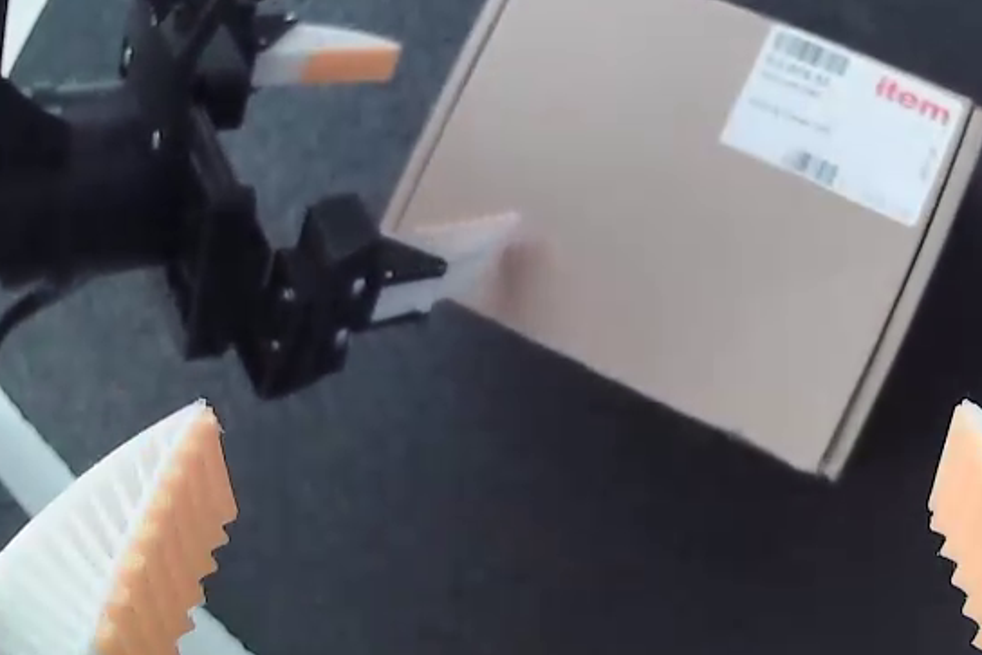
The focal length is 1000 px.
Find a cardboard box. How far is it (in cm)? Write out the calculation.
Pixel: (735, 188)
Opposite edges: (600, 371), (764, 18)
Size in the image = √((764 − 600)² + (371 − 18)²) = 389 px
Actual size ≈ 12.6 cm
Distance = focal length × actual size ÷ size in the image = 1000 × 12.6 ÷ 389 = 32.4 cm
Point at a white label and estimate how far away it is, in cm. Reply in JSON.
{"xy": [824, 110], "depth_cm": 29.7}
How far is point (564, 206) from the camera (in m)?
0.320
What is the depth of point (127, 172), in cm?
25.6
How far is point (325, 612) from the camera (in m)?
0.422
